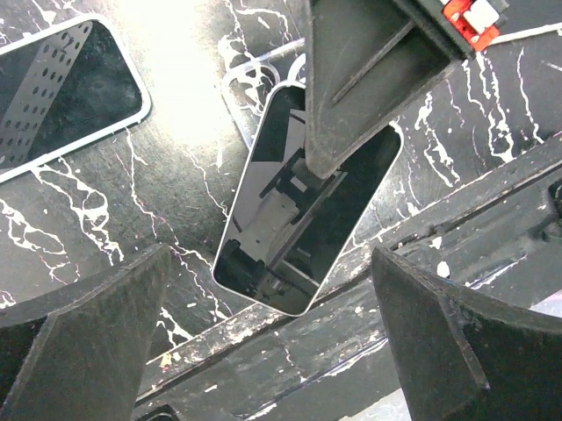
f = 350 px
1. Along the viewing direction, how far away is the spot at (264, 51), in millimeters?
267 millimeters.
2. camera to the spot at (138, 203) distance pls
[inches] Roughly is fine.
11 inches.
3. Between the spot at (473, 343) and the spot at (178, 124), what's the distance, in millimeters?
243 millimeters.
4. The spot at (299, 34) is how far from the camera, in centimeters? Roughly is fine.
27 centimeters.
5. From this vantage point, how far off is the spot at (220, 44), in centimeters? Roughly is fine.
26 centimeters.
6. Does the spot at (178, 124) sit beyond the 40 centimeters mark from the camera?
No.
